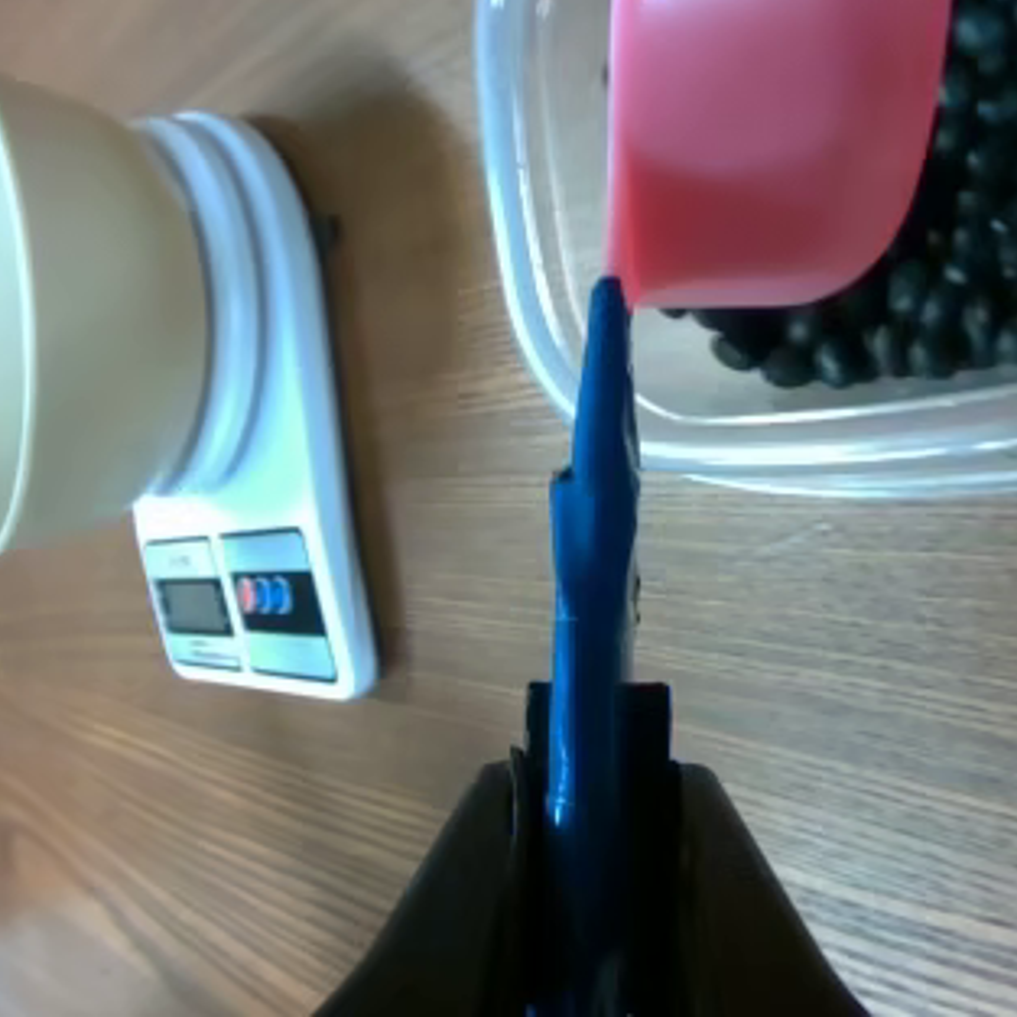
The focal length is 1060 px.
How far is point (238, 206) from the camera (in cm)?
35.3
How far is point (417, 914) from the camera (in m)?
0.066
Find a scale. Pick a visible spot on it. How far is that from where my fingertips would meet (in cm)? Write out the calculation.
Where the fingertips would meet: at (601, 817), depth ≈ 9.5 cm
Scale: at (242, 518), depth ≈ 38.3 cm
Ahead = object depth − fingertip depth = 38.3 − 9.5 = 28.8 cm
Right of the fingertips ≈ -13.1 cm
Down from the fingertips ≈ -0.3 cm
Straight-line distance = √(ahead² + right² + down²) = √(28.8² + (-13.1)² + (-0.3)²) = 31.6 cm
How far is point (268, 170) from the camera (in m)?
0.362
